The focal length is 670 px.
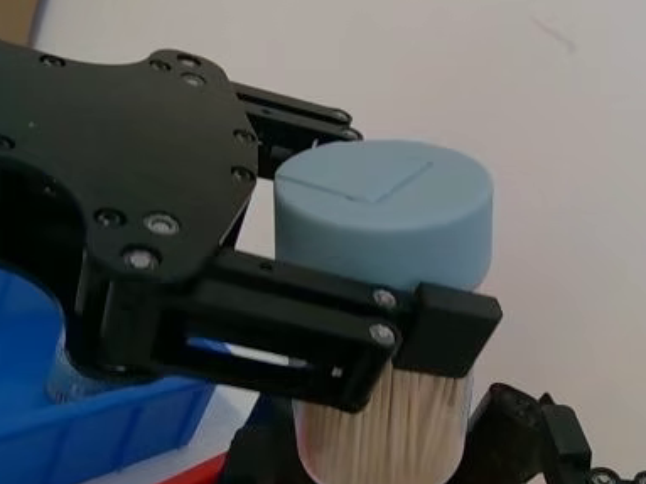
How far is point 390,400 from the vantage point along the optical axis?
0.153 m

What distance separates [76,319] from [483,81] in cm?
40.2

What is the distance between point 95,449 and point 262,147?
0.941 feet

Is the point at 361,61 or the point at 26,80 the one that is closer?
the point at 26,80

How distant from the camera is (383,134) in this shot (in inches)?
20.85

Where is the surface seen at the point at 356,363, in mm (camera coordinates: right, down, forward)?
(7, 25, 136)

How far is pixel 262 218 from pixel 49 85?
45.6 centimetres

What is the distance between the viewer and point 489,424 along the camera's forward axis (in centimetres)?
35.0

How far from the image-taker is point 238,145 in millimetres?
158

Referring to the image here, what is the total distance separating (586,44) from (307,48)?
0.237m

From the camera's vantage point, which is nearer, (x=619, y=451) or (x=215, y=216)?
(x=215, y=216)

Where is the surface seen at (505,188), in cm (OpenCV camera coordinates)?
(13.3, -3.9, 47.2)

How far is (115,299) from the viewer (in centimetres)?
12.3

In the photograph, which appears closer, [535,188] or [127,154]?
[127,154]

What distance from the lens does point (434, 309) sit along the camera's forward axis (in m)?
0.141

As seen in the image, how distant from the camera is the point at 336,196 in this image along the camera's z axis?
0.452ft

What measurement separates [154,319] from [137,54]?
0.629 metres

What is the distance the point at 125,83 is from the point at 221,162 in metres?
0.032

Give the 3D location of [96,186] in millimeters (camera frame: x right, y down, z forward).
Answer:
(-44, -11, 135)

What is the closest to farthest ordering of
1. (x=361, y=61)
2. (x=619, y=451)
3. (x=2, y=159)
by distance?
(x=2, y=159)
(x=619, y=451)
(x=361, y=61)

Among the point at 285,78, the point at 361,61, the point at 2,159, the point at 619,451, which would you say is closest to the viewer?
the point at 2,159

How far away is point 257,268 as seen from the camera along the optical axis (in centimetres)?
13.4

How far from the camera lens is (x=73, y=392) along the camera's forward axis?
0.449 metres
